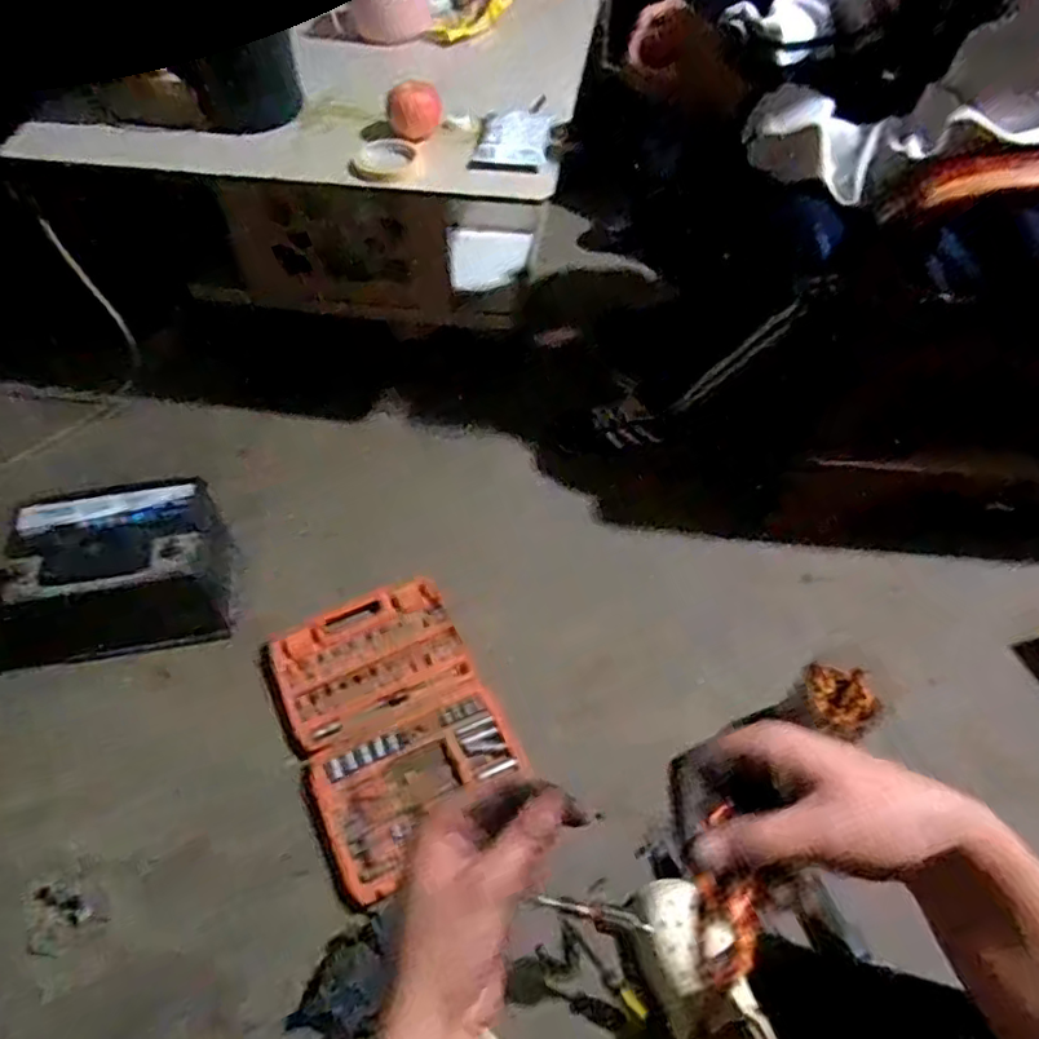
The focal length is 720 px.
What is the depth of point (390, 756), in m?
0.968
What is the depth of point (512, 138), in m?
1.020
